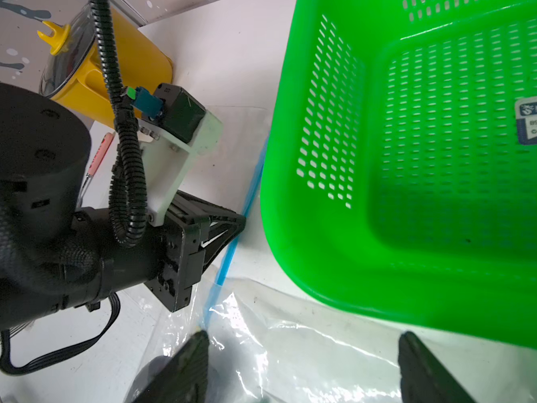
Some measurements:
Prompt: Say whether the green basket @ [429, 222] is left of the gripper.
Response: No.

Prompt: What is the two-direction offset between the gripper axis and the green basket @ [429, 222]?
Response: 9cm to the right, then 2cm down.

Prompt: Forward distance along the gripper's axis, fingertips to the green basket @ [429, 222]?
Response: 11cm.

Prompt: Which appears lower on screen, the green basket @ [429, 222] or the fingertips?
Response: The fingertips.

